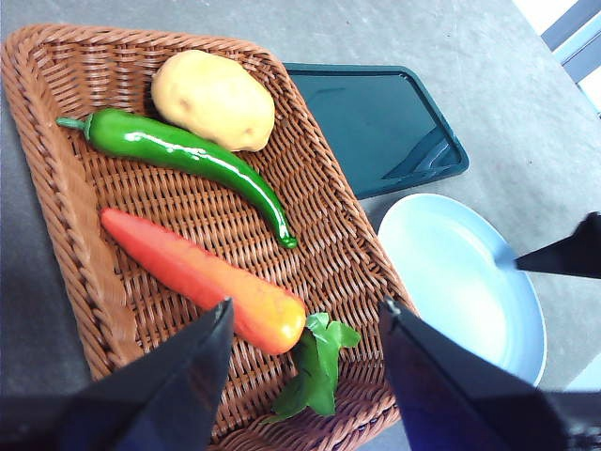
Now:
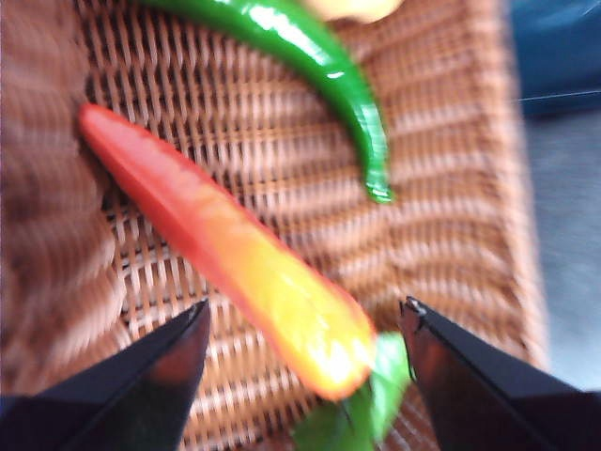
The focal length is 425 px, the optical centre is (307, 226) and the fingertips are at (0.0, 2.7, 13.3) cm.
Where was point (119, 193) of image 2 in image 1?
[127, 261]
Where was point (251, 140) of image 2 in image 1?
[201, 224]
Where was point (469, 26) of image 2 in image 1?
[310, 140]
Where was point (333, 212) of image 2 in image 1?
[264, 260]
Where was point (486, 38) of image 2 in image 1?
[321, 143]
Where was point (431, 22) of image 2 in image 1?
[291, 143]
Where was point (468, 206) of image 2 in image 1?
[343, 231]
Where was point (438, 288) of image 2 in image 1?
[346, 291]
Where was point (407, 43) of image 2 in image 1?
[282, 157]
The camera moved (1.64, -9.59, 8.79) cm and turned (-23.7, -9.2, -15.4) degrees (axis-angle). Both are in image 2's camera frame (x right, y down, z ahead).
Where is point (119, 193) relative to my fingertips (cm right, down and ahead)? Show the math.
In image 1: (127, 261)
Lens distortion: small
Corrected for the turn = (127, 261) rotated by (23.7, 9.2, 15.4) degrees = (214, 42)
Disparity in y = 42 - 193 = -151 px
Pixels from centre = 42 - 226 = -184 px
Depth = (focal length * move down - pixels from centre * move ahead) / disparity = (425 * (-9.59) - (-184) * 8.79) / (-151) = (-4075.75 - (-1617.36)) / (-151) = -2458.39 / (-151) = 16.3 cm
Right of the camera = (x - centre x) * depth / focal length = (119 - 307) * 16.3 / 425 = -7.2 cm
Down from the camera = (y - centre y) * depth / focal length = (193 - 226) * 16.3 / 425 = -1.3 cm
From the fingertips = (right, down, depth) - fingertips = (-7.2, -1.3, 16.3) - (0.0, 2.7, 13.3) = (-7.2, -4.0, 3.0) cm
Between the fingers? no
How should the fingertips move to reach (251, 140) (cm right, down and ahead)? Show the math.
In image 1: (201, 224)
Lens distortion: small
Corrected for the turn = (201, 224) rotated by (23.7, 9.2, 15.4) degrees = (294, 19)
Disparity in y = 19 - 140 = -121 px
Pixels from centre = 19 - 226 = -207 px
Depth = (focal length * move down - pixels from centre * move ahead) / disparity = (425 * (-9.59) - (-207) * 8.79) / (-121) = (-4075.75 - (-1819.53)) / (-121) = -2256.22 / (-121) = 18.6 cm
Right of the camera = (x - centre x) * depth / focal length = (251 - 307) * 18.6 / 425 = -2.5 cm
Down from the camera = (y - centre y) * depth / focal length = (140 - 226) * 18.6 / 425 = -3.8 cm
From the fingertips = (right, down, depth) - fingertips = (-2.5, -3.8, 18.6) - (0.0, 2.7, 13.3) = (-2.5, -6.5, 5.3) cm
Between the fingers? no
